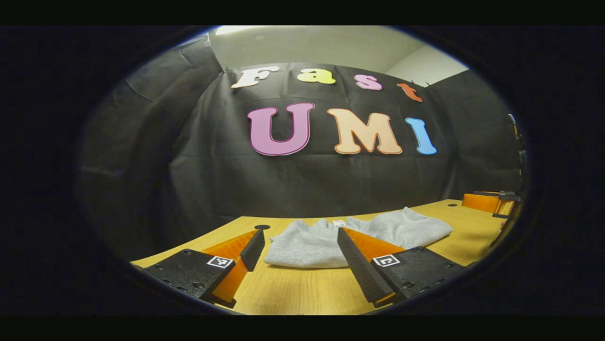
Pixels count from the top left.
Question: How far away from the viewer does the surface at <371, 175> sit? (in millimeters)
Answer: 667 mm, roughly.

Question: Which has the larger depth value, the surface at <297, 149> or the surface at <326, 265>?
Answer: That's the surface at <297, 149>.

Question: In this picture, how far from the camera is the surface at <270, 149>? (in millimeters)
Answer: I'd say 682 mm.

